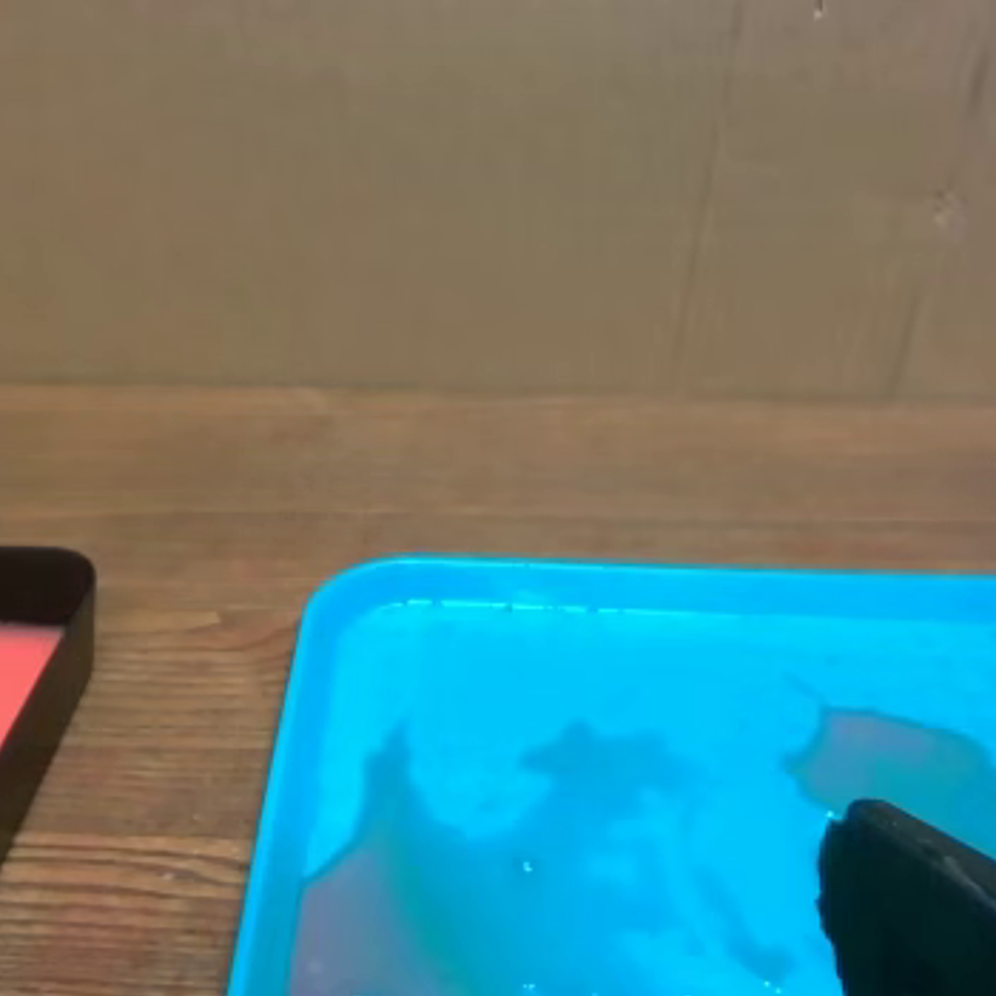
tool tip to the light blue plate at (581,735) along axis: 20cm.
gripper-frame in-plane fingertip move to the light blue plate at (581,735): Right by 7cm, then down by 15cm.
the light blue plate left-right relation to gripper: Right.
